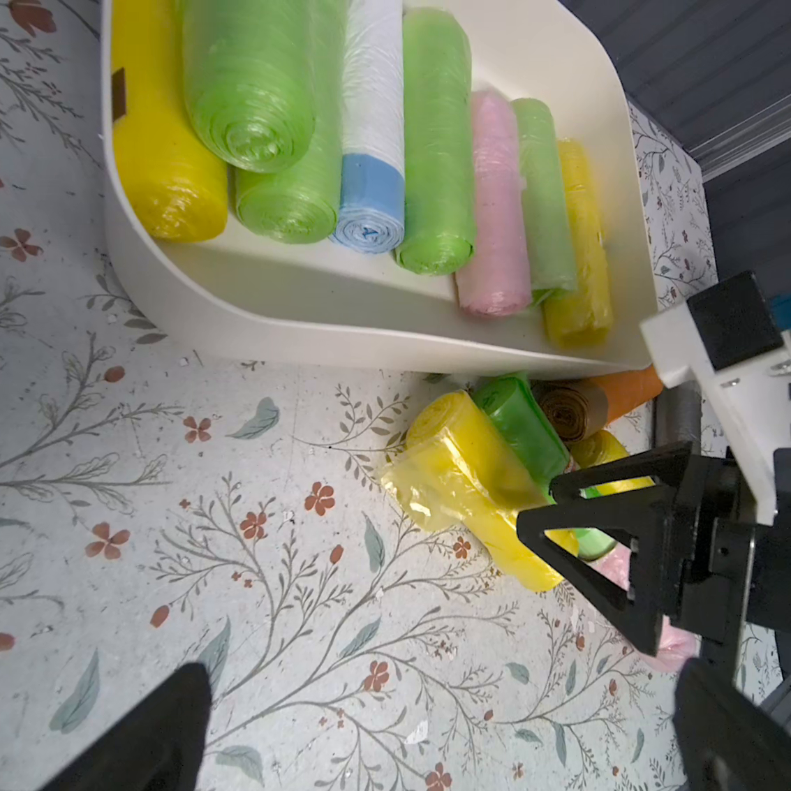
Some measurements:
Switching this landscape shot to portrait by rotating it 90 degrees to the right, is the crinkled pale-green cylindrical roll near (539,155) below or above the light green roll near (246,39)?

Below

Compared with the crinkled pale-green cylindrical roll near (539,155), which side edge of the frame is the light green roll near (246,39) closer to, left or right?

Left

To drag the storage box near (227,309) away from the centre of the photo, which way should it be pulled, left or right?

Left

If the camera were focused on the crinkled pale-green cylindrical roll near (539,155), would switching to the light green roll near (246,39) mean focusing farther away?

No

